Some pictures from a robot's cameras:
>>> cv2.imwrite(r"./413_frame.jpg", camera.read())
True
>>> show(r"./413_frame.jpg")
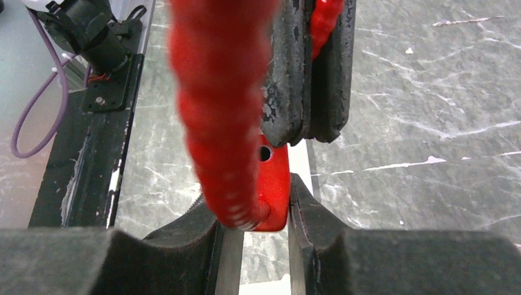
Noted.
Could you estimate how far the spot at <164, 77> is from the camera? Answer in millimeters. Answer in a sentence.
It's roughly 506 mm from the lens.
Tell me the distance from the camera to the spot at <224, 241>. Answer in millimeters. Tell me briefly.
Close to 90 mm.
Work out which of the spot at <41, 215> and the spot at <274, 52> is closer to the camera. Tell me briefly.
Should be the spot at <274, 52>.
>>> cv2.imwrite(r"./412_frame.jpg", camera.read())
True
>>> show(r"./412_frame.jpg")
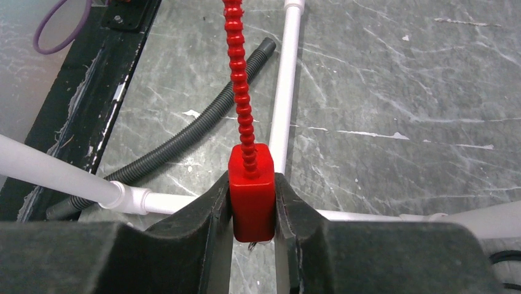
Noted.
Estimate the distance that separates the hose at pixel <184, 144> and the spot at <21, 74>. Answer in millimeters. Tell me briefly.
Looks like 326 mm.
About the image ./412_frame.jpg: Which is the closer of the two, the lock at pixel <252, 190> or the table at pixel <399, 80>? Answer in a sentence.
The lock is in front.
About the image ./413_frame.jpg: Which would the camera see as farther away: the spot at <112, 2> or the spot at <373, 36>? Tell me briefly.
Probably the spot at <112, 2>.
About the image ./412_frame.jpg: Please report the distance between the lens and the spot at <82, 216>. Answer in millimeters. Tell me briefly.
About 353 mm.
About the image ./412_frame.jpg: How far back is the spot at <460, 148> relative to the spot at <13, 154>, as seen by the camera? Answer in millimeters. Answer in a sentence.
My estimate is 176 mm.
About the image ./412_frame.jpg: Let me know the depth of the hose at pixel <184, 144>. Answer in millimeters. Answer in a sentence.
That's 368 mm.
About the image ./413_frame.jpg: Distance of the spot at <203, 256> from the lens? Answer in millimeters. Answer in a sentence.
It's roughly 69 mm from the lens.
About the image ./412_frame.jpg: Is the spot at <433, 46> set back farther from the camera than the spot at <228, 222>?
yes
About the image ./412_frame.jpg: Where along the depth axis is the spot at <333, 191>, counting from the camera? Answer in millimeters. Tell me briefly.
352 mm.
